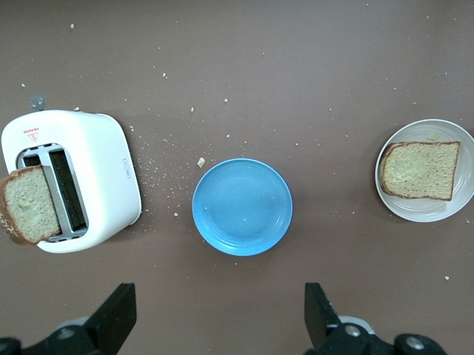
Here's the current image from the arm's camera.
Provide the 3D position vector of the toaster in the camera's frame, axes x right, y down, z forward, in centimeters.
(-23.5, -4.4, 42.6)
